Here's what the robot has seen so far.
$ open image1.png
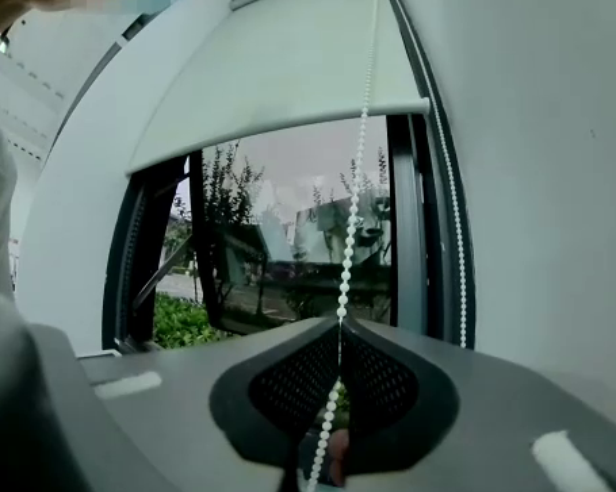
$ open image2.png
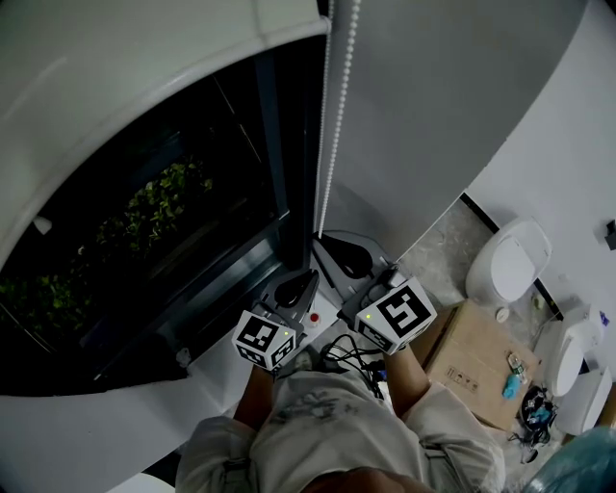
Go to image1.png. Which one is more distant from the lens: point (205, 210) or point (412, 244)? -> point (205, 210)
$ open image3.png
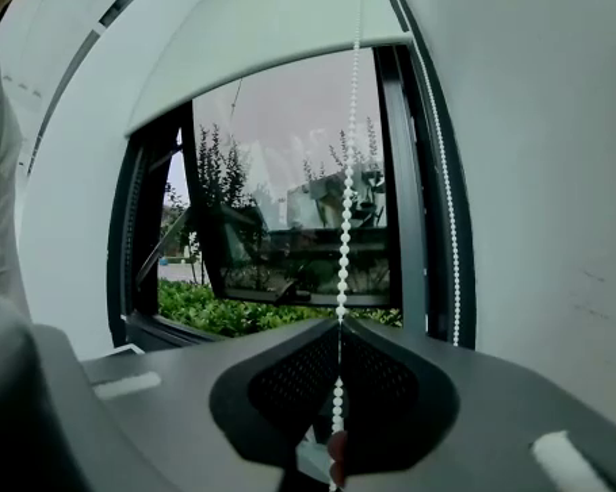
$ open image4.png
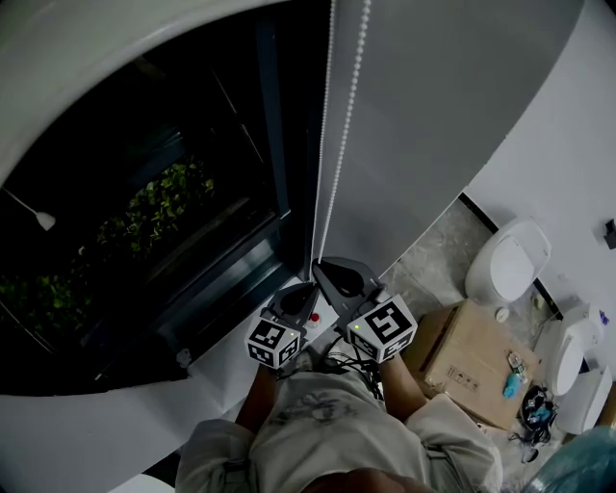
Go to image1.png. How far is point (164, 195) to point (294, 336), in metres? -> 0.681m
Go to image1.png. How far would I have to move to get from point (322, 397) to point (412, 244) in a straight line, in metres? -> 0.213m
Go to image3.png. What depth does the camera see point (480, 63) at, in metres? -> 0.097m
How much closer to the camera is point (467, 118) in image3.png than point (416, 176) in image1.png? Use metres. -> 0.103m
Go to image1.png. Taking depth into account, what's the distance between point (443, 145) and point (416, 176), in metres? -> 0.059m
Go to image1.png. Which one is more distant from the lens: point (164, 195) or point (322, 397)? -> point (164, 195)
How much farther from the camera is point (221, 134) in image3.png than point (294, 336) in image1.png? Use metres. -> 0.508m
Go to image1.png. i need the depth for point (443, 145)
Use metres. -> 0.209m
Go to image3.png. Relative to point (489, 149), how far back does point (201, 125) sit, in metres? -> 0.474m
